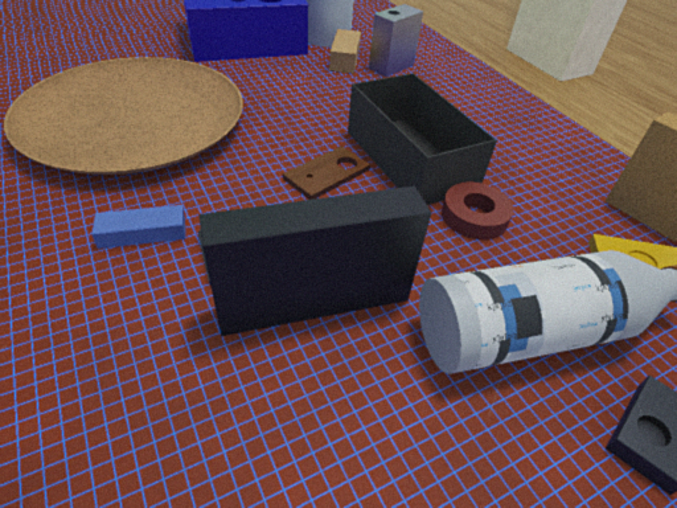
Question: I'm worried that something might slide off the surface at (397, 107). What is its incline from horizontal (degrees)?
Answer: 90

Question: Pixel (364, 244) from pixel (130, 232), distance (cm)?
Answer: 22.0

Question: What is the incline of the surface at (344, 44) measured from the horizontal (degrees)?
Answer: 0

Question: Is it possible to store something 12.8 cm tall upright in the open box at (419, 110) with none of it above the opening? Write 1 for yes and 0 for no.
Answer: 0

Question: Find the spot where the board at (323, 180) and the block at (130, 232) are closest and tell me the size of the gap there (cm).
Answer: 11.4

